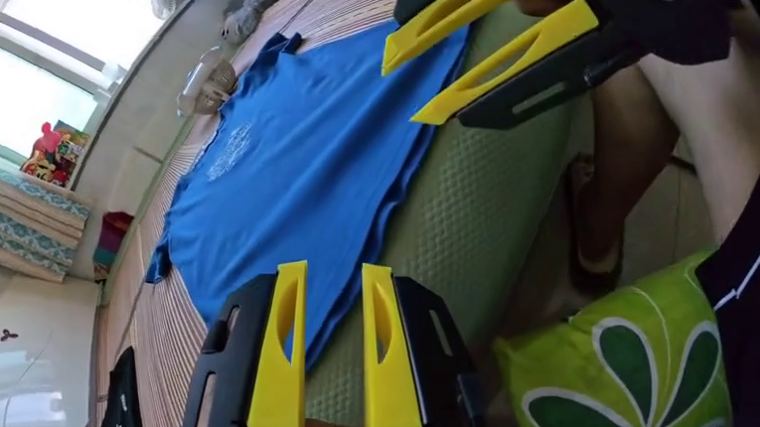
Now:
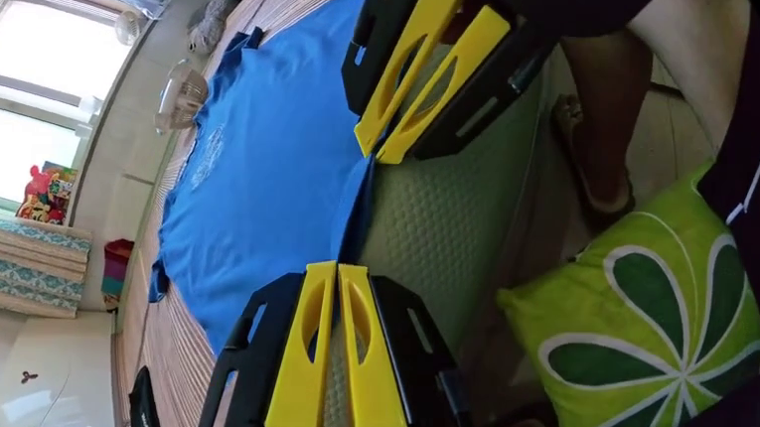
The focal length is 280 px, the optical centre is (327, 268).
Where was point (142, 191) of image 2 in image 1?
[150, 167]
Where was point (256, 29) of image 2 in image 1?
[296, 34]
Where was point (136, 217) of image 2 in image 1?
[140, 193]
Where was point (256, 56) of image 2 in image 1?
[294, 62]
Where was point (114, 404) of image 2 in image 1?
[91, 377]
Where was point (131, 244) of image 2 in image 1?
[130, 219]
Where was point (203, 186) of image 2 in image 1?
[220, 179]
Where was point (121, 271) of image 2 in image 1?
[116, 243]
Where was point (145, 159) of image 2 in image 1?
[159, 136]
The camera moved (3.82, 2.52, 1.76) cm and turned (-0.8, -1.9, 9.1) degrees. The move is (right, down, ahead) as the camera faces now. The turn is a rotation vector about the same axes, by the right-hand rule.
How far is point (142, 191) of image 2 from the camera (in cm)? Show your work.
Same point in image 1: (150, 167)
Lens distortion: too large to triangulate
Depth ≈ 247.2 cm
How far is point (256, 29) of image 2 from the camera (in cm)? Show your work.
Same point in image 1: (296, 34)
Lens distortion: too large to triangulate
Depth ≈ 72.4 cm
